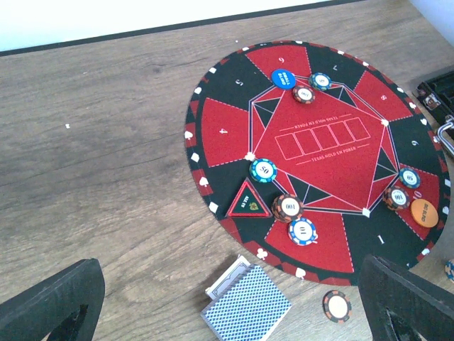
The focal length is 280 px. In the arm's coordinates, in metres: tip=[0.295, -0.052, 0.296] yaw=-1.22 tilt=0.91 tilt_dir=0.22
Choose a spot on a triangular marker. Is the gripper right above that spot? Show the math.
Triangular marker: pixel (248, 204)
Spot straight below the gripper: (193, 300)
Gap right in the picture ≈ 0.073 m
Gap up in the picture ≈ 0.131 m
Picture right, in the arm's axes = (cos(yaw), sin(yaw)) = (cos(-1.22), sin(-1.22)) = (0.344, -0.939)
Picture up, in the arm's axes = (-sin(yaw), cos(yaw)) = (0.939, 0.344)
Move = gap right × picture right + gap up × picture up = 0.073 × (0.344, -0.939) + 0.131 × (0.939, 0.344) = (0.148, -0.023) m
Target = tip + move = (0.295, -0.052) + (0.148, -0.023) = (0.443, -0.075) m
Distance to move = √(0.148² + (-0.023)²) = 0.150 m
Lined up (within 0.02 m)? 0.150 ≥ 0.02, so no
